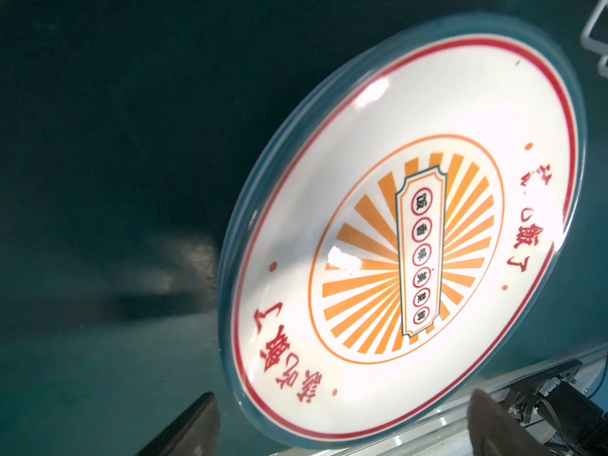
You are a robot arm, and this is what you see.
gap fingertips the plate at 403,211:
8.1 cm
